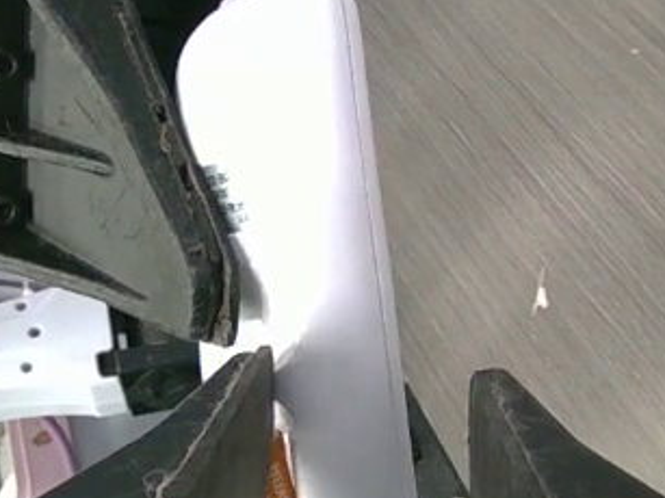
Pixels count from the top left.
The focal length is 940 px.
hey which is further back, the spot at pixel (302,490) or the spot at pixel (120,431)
The spot at pixel (120,431).

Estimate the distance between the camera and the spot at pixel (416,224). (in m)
0.544 meters.

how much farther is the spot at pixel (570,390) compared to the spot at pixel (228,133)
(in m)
0.282 meters.

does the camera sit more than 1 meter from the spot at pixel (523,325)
No.

